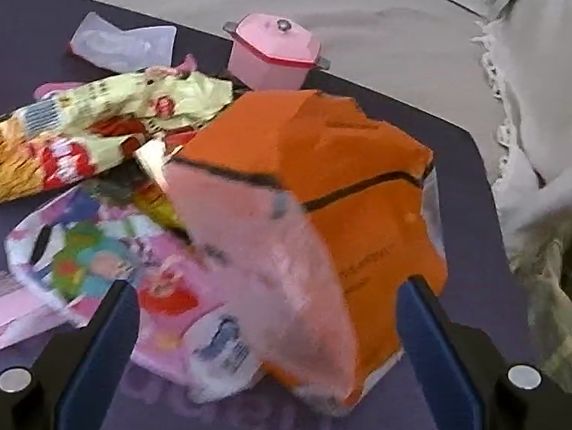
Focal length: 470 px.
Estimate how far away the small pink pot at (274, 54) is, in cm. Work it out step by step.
True span ≈ 6.4 cm
Edge pixels: (231, 51), (319, 51)
Span in pixels = 319 - 231 = 88 px
Distance from the camera = focal length × true span / span in pixels = 470 × 6.4 / 88 = 34.2 cm
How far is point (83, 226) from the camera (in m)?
0.191
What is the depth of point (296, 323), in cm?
14.5
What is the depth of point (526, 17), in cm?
66.4
